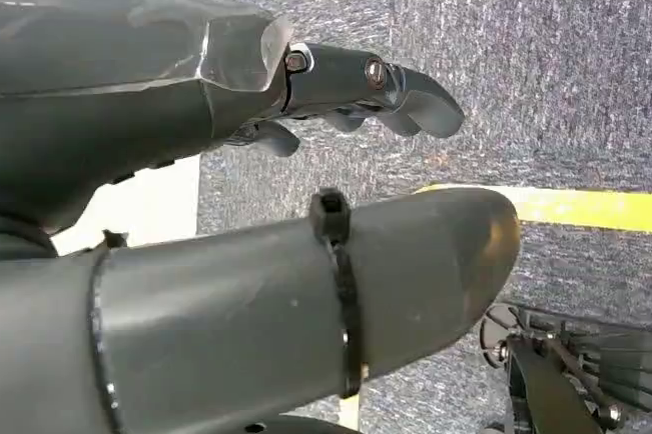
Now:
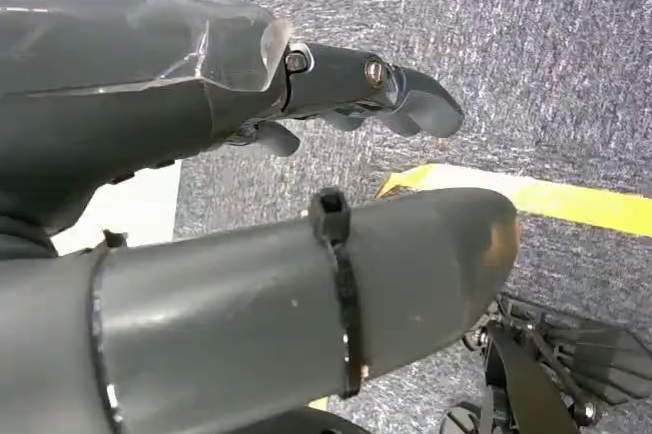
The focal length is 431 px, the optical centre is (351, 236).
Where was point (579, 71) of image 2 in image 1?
[566, 79]
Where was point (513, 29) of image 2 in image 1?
[497, 47]
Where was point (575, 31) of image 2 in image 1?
[557, 42]
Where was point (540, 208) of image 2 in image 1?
[546, 216]
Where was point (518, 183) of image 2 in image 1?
[521, 192]
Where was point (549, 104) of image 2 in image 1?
[541, 114]
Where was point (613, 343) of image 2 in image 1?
[639, 346]
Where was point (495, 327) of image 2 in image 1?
[514, 340]
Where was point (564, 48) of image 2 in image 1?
[549, 59]
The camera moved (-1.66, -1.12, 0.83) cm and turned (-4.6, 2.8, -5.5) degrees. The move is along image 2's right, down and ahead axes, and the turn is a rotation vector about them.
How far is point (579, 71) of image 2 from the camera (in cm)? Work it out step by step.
Same point in image 1: (566, 79)
Lens distortion: small
With the camera's turn undone = (566, 79) rotated by (4.6, -2.8, 5.5) degrees = (562, 64)
Parallax in x = 562 − 579 = -17 px
Pixels from centre = 562 − 351 = 211 px
Depth = (focal length × move right − pixels from centre × move ahead) / parallax = (431 × (-1.66) − 211 × 0.83) / (-17) = (-715.46 − 175.13) / (-17) = -890.59 / (-17) = 52.4 cm
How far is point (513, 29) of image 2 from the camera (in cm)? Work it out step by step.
Same point in image 1: (497, 47)
Lens distortion: small
With the camera's turn undone = (497, 47) rotated by (4.6, -2.8, 5.5) degrees = (498, 22)
Parallax in x = 498 − 513 = -15 px
Pixels from centre = 498 − 351 = 147 px
Depth = (focal length × move right − pixels from centre × move ahead) / parallax = (431 × (-1.66) − 147 × 0.83) / (-15) = (-715.46 − 122.01) / (-15) = -837.47 / (-15) = 55.8 cm
